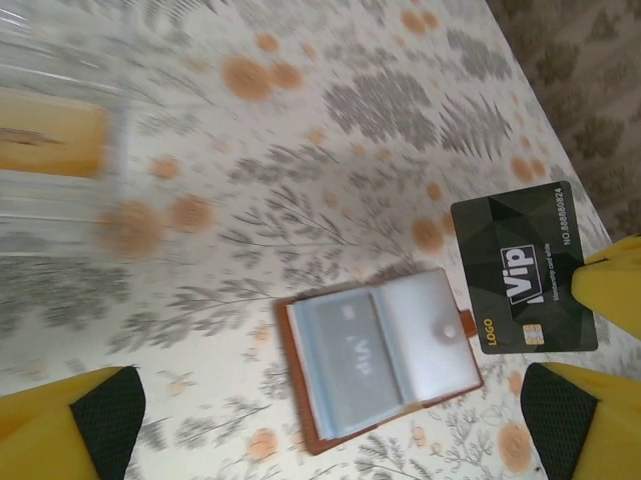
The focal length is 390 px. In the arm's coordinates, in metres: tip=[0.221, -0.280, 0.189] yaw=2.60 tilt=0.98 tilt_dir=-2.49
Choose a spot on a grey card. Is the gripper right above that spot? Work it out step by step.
Grey card: pixel (346, 350)
Spot straight below the gripper: (190, 404)
Offset right in the image ≈ 0.100 m
Offset up in the image ≈ 0.037 m
Image right, in the arm's axes = (cos(yaw), sin(yaw)) = (cos(2.60), sin(2.60)) = (-0.857, 0.516)
Image up, in the arm's axes = (-sin(yaw), cos(yaw)) = (-0.516, -0.857)
Move = offset right × image right + offset up × image up = 0.100 × (-0.857, 0.516) + 0.037 × (-0.516, -0.857) = (-0.105, 0.020) m
New position = tip + move = (0.221, -0.280) + (-0.105, 0.020) = (0.116, -0.260) m
Distance to move = √((-0.105)² + 0.020²) = 0.107 m
Lined up (within 0.02 m)? 0.107 ≥ 0.02, so no
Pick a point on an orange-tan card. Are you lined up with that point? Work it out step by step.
Orange-tan card: pixel (45, 141)
Spot straight below the gripper: (190, 404)
Offset right in the image ≈ -0.100 m
Offset up in the image ≈ 0.123 m
Image right, in the arm's axes = (cos(yaw), sin(yaw)) = (cos(2.60), sin(2.60)) = (-0.857, 0.516)
Image up, in the arm's axes = (-sin(yaw), cos(yaw)) = (-0.516, -0.857)
Move = offset right × image right + offset up × image up = -0.100 × (-0.857, 0.516) + 0.123 × (-0.516, -0.857) = (0.022, -0.157) m
New position = tip + move = (0.221, -0.280) + (0.022, -0.157) = (0.243, -0.437) m
Distance to move = √(0.022² + (-0.157)²) = 0.159 m
Lined up (within 0.02 m)? 0.159 ≥ 0.02, so no
